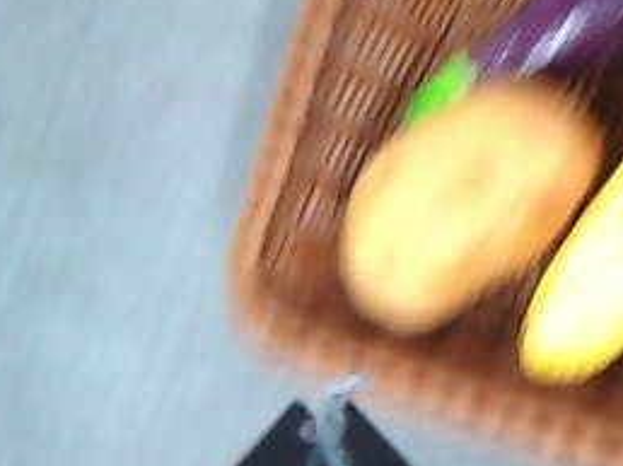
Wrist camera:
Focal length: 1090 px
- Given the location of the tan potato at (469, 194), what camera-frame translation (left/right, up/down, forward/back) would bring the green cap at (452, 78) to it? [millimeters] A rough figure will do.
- Right 0 millimetres, down 41 millimetres and back 46 millimetres.
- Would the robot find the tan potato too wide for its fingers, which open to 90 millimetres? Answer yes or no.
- No.
